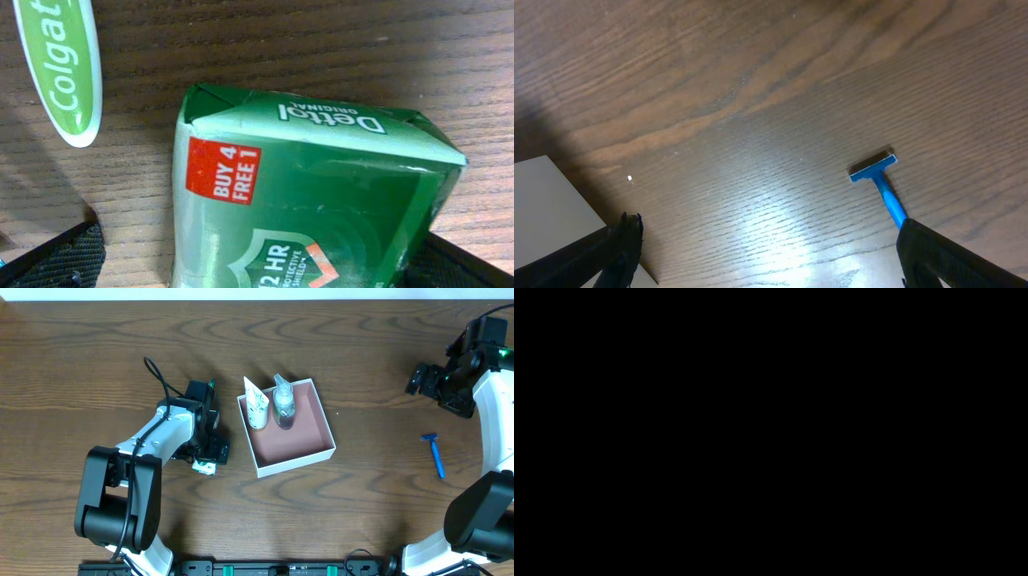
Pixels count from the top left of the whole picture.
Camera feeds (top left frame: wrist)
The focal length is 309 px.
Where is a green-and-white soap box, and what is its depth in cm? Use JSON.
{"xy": [313, 204], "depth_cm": 5.6}
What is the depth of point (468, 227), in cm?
10.1
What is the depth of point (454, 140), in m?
0.084
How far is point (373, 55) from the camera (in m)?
0.071
